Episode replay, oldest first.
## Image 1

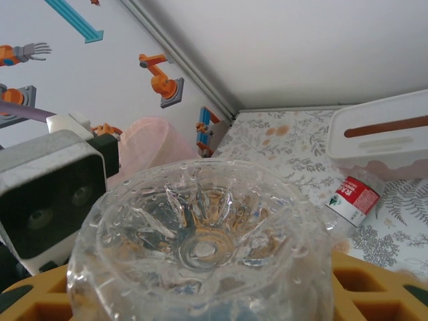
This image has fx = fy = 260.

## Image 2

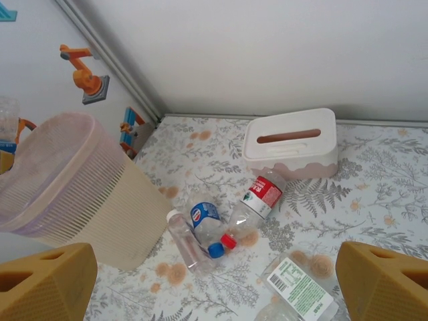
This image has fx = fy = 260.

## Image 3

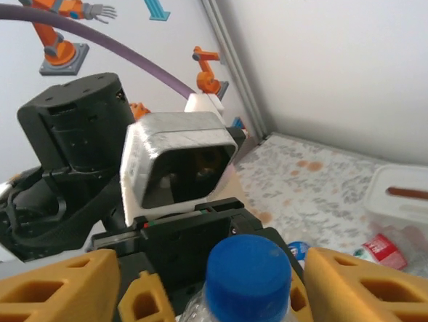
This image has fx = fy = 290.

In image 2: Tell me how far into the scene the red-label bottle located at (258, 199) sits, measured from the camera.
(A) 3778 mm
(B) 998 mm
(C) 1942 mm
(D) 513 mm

D

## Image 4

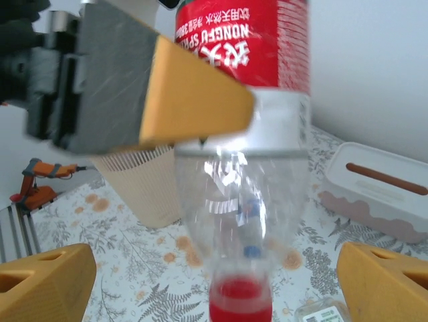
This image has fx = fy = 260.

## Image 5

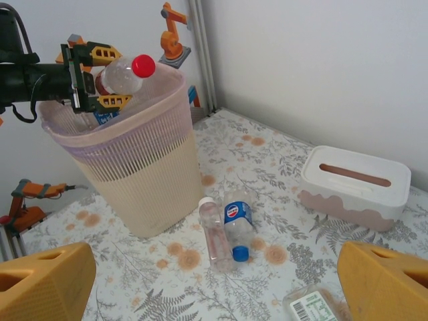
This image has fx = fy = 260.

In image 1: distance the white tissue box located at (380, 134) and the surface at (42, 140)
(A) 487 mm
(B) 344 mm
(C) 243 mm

A

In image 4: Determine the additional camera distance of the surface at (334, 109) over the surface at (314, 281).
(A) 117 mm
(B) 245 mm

B

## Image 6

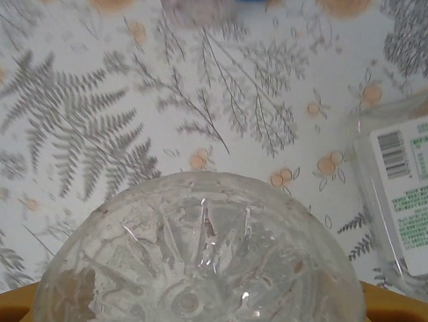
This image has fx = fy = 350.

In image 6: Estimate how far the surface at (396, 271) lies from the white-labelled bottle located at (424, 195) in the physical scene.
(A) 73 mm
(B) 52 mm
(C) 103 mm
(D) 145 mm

A

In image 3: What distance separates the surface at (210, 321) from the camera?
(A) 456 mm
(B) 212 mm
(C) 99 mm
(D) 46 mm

C

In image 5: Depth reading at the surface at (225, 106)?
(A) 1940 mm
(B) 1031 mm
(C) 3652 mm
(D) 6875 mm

B

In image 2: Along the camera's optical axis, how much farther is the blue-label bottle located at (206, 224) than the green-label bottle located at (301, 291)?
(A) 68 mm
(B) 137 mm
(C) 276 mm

B

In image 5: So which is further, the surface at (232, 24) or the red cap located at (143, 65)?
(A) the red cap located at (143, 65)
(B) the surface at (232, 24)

B

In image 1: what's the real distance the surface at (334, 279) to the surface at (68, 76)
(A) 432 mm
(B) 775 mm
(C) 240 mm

B

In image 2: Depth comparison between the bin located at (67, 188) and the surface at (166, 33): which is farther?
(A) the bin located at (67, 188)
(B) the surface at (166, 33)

B

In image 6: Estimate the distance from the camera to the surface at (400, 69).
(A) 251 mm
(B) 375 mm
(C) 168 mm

A

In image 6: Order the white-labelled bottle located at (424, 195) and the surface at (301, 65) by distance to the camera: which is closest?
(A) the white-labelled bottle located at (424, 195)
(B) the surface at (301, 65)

A

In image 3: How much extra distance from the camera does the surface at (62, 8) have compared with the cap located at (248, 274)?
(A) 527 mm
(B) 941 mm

A

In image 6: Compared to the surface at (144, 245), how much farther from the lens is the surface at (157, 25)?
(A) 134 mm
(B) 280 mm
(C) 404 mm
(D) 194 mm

D

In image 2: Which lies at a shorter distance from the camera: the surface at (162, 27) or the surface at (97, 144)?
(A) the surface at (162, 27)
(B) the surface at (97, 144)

B

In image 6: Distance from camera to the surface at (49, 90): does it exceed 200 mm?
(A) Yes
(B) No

A

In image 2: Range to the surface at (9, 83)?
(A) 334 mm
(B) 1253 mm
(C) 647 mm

C

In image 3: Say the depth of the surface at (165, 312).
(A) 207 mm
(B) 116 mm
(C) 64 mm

B

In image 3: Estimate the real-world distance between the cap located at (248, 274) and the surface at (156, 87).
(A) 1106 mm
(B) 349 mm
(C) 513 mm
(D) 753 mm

D

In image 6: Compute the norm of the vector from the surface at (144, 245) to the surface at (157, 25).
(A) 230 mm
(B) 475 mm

A

